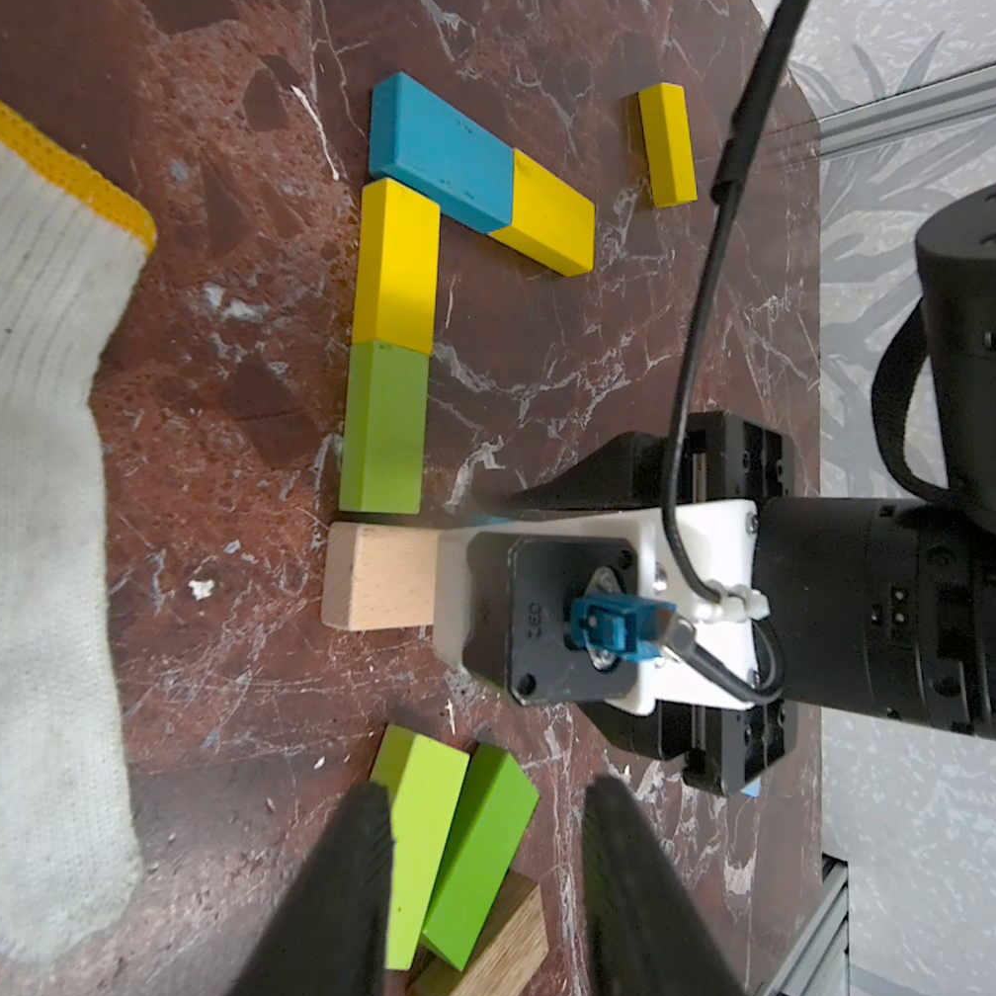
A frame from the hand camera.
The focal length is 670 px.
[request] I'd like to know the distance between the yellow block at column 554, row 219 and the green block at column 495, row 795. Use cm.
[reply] around 21.2 centimeters
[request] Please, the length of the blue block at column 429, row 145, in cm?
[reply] around 6.2 centimeters
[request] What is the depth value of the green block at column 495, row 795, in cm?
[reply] around 23.9 centimeters
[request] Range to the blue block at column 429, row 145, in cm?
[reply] around 22.4 centimeters
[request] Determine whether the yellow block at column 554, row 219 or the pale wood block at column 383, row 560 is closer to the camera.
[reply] the pale wood block
